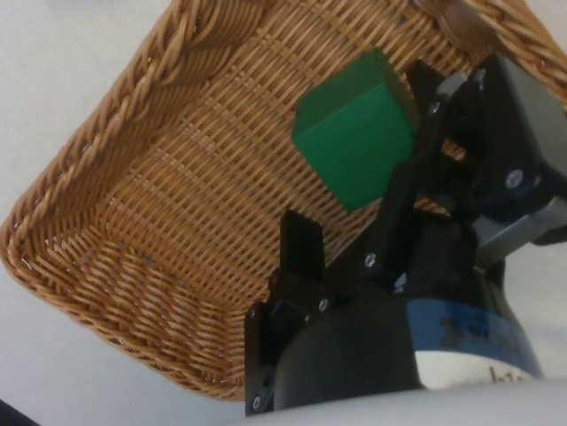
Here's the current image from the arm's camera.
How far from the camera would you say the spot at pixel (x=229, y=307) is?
That's 394 mm.

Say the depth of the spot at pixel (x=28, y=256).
The spot at pixel (x=28, y=256) sits about 325 mm away.

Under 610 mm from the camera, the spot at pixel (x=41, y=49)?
Yep.

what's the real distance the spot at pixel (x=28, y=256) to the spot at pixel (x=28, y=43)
About 123 mm.

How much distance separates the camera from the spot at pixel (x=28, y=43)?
Looks like 306 mm.

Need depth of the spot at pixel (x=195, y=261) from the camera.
It's about 371 mm away.

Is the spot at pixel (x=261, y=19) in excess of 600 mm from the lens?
Nope.

